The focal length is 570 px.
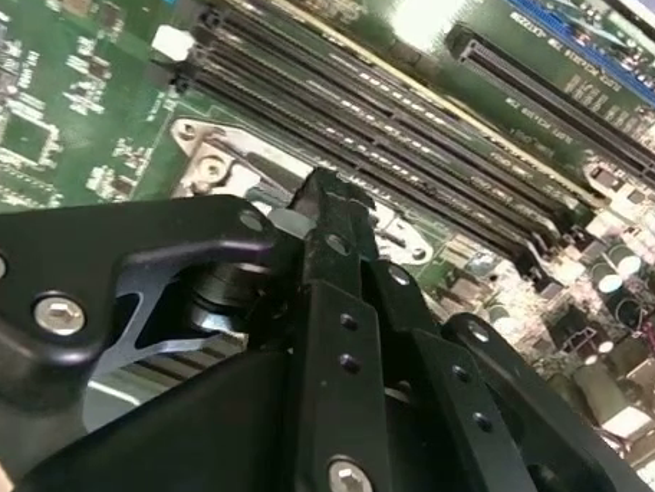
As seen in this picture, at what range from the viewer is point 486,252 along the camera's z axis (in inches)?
8.45

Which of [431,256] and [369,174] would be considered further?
[431,256]

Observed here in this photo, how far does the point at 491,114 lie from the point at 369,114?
0.039m

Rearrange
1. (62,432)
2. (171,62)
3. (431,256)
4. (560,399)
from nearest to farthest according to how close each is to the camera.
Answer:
(62,432)
(560,399)
(171,62)
(431,256)

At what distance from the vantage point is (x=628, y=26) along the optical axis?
0.101 m

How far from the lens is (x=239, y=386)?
78 millimetres

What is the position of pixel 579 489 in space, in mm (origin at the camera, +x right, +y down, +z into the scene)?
(40, 38, 92)

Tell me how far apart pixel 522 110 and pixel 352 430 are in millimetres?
144

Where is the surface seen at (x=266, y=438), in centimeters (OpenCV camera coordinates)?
(-0.8, 2.4, 7.2)

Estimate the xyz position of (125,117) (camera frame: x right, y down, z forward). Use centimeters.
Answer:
(-6.5, -4.1, 17.9)

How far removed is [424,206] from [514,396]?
0.335ft

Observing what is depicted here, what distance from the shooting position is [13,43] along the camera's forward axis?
0.539 feet

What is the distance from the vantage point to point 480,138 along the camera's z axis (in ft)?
0.605

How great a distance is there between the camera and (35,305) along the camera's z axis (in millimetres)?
67

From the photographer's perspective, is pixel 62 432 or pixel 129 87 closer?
pixel 62 432

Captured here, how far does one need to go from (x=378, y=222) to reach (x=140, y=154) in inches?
3.34

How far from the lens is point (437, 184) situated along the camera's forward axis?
19.5 cm

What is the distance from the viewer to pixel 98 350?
0.068 meters

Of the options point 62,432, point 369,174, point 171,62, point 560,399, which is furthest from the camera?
point 369,174

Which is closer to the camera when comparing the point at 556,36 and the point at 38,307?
the point at 38,307

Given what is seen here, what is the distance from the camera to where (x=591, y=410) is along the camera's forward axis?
0.236 meters

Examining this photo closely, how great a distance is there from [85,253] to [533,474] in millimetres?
81
